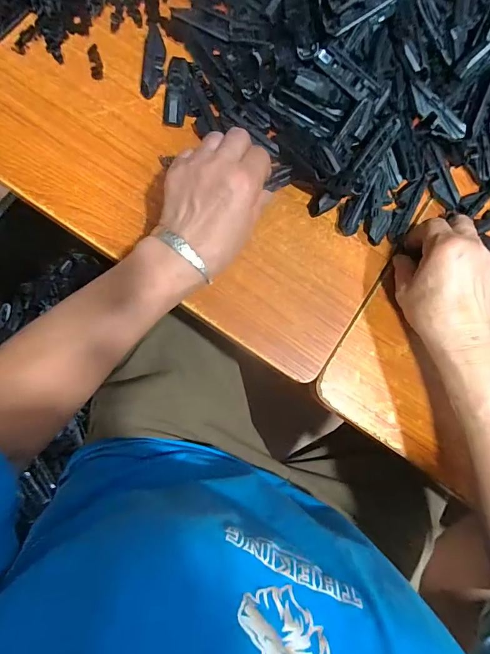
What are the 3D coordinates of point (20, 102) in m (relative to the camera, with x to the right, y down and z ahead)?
(-0.229, -0.229, 0.393)

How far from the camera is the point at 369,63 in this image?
383 mm

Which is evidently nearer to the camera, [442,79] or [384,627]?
[384,627]

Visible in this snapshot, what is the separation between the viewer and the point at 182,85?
39.4cm

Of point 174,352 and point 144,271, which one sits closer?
point 144,271

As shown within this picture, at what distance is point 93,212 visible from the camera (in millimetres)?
380

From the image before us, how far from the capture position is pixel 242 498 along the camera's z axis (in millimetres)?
335

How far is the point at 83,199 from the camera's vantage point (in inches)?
15.07

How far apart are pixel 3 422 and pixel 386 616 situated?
27.0 cm

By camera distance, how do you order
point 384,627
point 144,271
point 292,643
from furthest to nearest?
point 144,271, point 384,627, point 292,643

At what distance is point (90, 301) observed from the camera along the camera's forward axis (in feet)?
0.968

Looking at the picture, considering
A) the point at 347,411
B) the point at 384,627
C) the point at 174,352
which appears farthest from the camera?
the point at 174,352

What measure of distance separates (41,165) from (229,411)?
1.115 ft

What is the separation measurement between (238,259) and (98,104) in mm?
217

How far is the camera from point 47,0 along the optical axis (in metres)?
0.399

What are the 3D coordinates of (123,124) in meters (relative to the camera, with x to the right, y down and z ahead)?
(-0.125, -0.208, 0.397)

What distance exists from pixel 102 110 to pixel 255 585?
438mm

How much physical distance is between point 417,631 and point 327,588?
0.053 m

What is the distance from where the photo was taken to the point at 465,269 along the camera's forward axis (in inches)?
12.09

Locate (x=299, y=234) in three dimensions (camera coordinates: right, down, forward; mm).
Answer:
(56, -95, 397)

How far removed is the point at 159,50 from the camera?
1.317 feet

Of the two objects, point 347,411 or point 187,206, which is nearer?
point 187,206

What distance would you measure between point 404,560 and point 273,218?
41.7 cm
